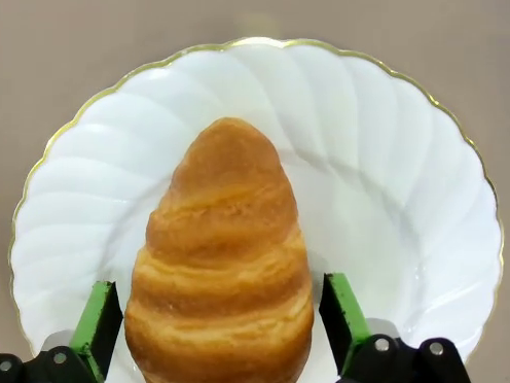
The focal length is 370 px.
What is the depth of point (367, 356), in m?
0.086
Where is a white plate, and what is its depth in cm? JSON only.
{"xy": [386, 167], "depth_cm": 12.6}
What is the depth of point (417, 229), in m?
0.132
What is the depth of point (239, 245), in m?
0.107
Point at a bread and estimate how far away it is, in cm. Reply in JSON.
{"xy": [221, 250], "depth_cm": 10.8}
